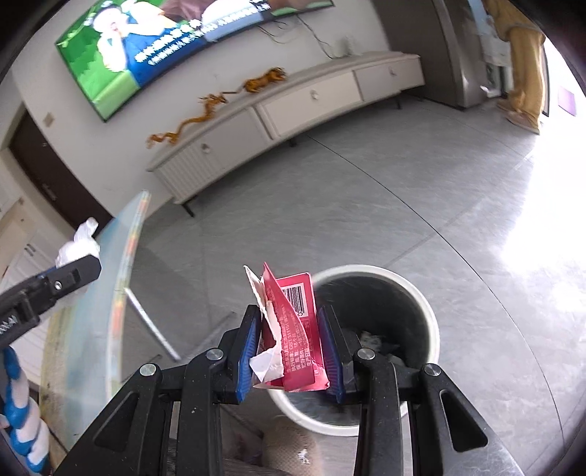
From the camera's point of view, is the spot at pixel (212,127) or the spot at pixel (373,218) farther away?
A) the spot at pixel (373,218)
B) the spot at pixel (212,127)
B) the spot at pixel (212,127)
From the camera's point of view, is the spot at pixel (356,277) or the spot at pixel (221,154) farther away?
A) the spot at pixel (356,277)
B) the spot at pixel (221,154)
B) the spot at pixel (221,154)
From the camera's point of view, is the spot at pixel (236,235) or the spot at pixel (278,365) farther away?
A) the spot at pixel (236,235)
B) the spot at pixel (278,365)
A) the spot at pixel (236,235)
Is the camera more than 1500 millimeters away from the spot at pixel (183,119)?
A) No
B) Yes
A) No
